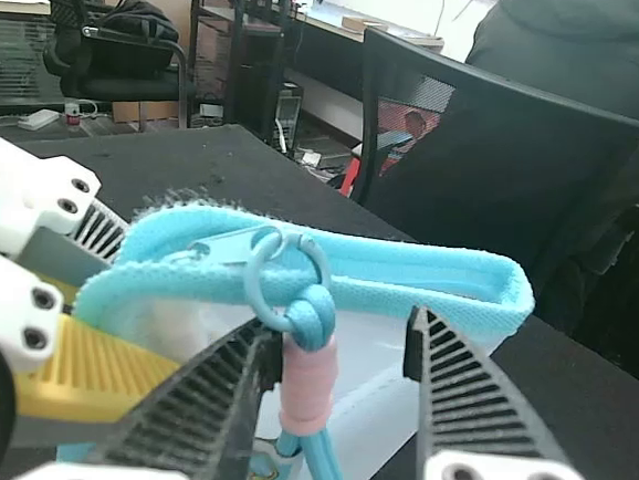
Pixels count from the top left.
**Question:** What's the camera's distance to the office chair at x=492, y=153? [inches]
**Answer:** about 28.6 inches

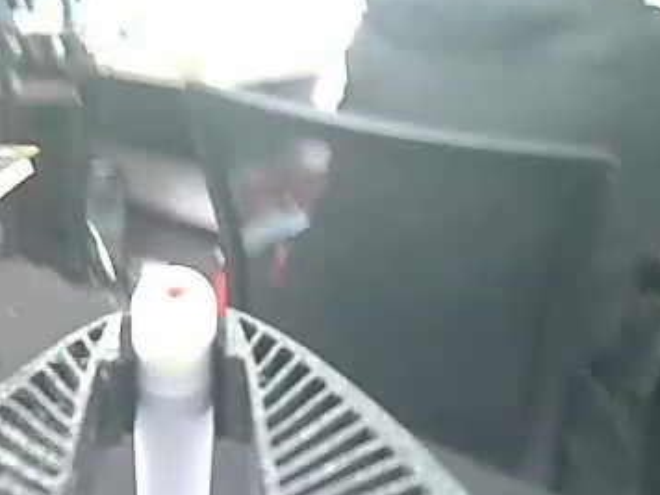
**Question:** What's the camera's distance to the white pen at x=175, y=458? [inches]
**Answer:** about 5.2 inches

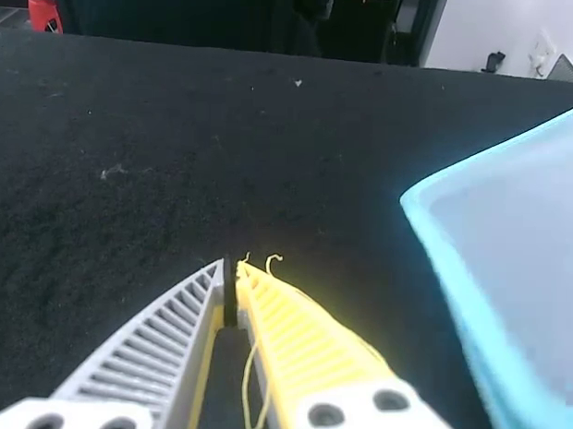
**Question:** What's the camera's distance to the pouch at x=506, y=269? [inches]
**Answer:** about 10.7 inches

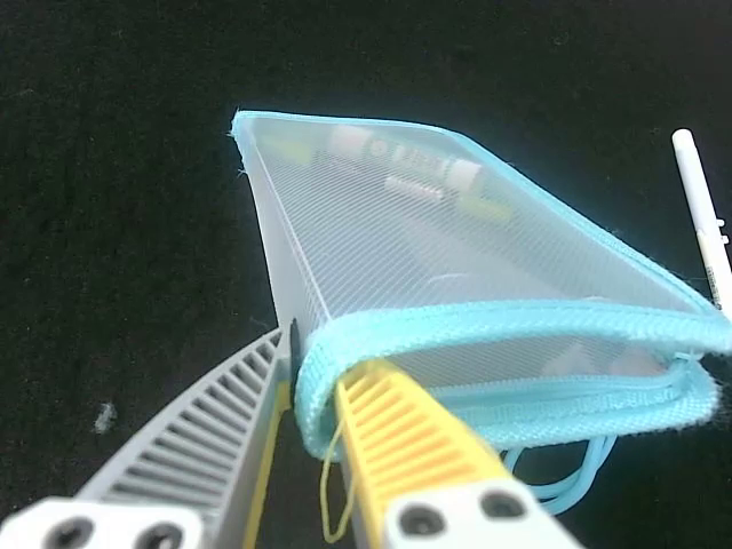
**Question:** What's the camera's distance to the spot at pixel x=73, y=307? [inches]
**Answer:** about 11.3 inches

